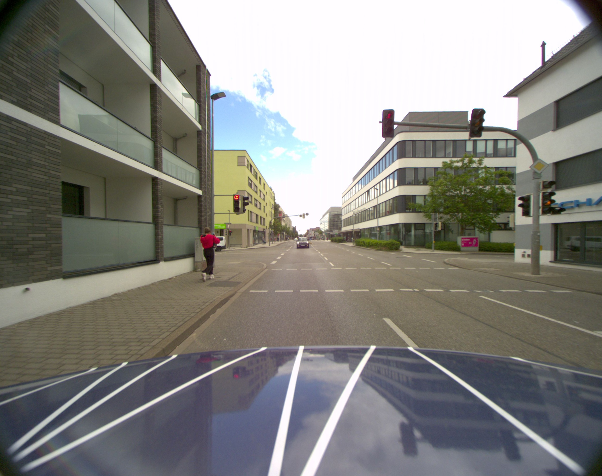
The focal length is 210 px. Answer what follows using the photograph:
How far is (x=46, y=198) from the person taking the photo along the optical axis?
3809 millimetres

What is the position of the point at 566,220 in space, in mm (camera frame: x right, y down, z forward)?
(11385, -843, 9118)

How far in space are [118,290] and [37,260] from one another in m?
1.82

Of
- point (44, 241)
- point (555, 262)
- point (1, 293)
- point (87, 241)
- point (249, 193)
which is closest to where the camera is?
point (1, 293)

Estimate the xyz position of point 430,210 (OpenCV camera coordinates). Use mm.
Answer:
(15129, -3508, 24975)

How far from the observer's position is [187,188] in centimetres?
845

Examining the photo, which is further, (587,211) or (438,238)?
(438,238)

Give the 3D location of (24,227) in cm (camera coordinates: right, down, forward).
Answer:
(-461, -22, 350)

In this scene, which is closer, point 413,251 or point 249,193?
point 413,251

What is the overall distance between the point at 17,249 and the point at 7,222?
0.44 meters

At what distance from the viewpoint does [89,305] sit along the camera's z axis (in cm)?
457

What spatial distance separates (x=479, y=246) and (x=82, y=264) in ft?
102

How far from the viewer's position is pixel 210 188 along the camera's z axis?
33.4 feet

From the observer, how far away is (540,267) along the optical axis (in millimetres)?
10104

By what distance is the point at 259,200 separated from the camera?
45138 mm

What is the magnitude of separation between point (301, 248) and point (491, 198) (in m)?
21.6

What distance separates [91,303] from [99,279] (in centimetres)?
51

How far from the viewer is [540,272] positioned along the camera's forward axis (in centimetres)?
987

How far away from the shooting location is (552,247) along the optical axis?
382 inches

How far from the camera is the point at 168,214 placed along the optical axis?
987 cm

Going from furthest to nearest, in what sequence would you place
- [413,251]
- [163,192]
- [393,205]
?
[393,205], [413,251], [163,192]

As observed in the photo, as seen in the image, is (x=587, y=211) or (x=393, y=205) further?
(x=393, y=205)

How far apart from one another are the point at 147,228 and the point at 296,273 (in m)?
5.78
